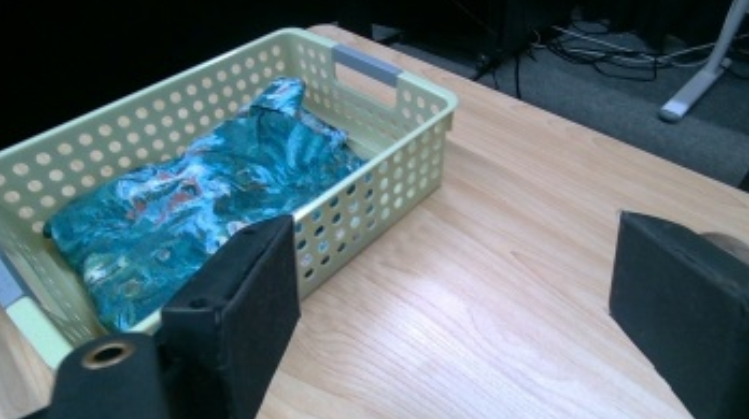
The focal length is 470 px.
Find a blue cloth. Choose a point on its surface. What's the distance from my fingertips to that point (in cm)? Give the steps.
Where the fingertips would meet: at (449, 237), depth ≈ 11.2 cm
Blue cloth: at (138, 233), depth ≈ 34.4 cm
Ahead = object depth - fingertip depth = 34.4 - 11.2 = 23.2 cm
Right of the fingertips ≈ -21.1 cm
Down from the fingertips ≈ 1.0 cm
Straight-line distance = √(ahead² + right² + down²) = √(23.2² + (-21.1)² + 1.0²) = 31.4 cm
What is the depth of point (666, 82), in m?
1.754
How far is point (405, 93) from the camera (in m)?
0.383
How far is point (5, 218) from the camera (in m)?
0.332
